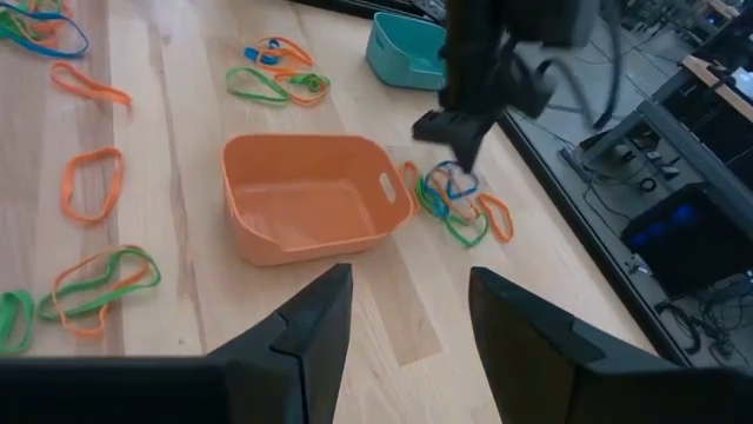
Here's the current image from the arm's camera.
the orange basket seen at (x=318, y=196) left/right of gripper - left
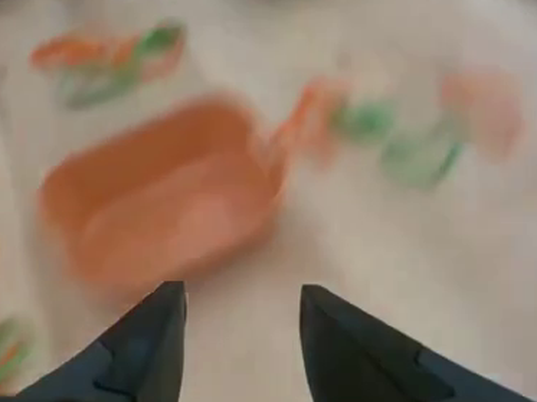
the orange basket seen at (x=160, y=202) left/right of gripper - left
